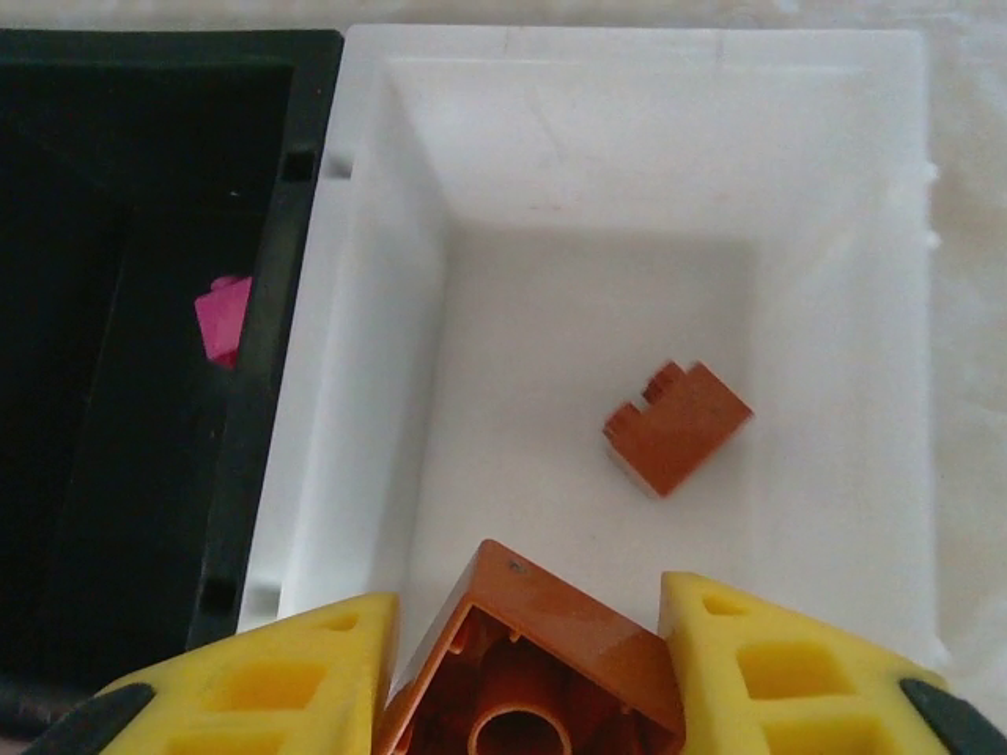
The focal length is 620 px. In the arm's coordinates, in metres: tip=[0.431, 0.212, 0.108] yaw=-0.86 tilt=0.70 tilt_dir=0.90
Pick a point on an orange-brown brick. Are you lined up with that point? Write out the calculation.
Orange-brown brick: pixel (535, 669)
Going straight down, the gripper lands at: (508, 617)
Offset right in the picture ≈ 0.006 m
Offset up in the picture ≈ -0.004 m
Picture right, in the arm's axes = (cos(yaw), sin(yaw)) = (cos(-0.86), sin(-0.86)) = (0.652, -0.758)
Picture up, in the arm's axes = (-sin(yaw), cos(yaw)) = (0.758, 0.652)
Move = offset right × picture right + offset up × picture up = 0.006 × (0.652, -0.758) + (-0.004) × (0.758, 0.652) = (0.001, -0.007) m
New position = tip + move = (0.431, 0.212) + (0.001, -0.007) = (0.432, 0.205) m
Length of the move = √(0.001² + (-0.007)²) = 0.007 m
Lined up (within 0.02 m)? 0.007 < 0.02, so yes
